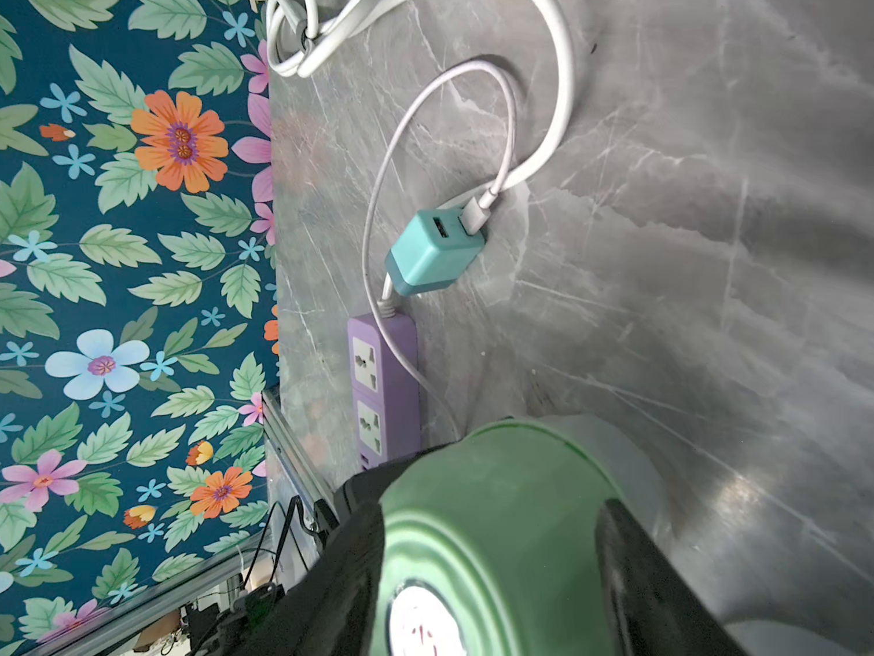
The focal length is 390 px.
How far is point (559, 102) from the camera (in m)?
0.17
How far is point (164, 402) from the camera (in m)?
0.55
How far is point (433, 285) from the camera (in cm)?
23.3
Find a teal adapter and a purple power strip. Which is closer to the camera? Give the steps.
Teal adapter: pixel (435, 249), depth ≈ 20.2 cm
Purple power strip: pixel (385, 389), depth ≈ 28.0 cm
Depths: 20.2 < 28.0
Closer to the camera: teal adapter
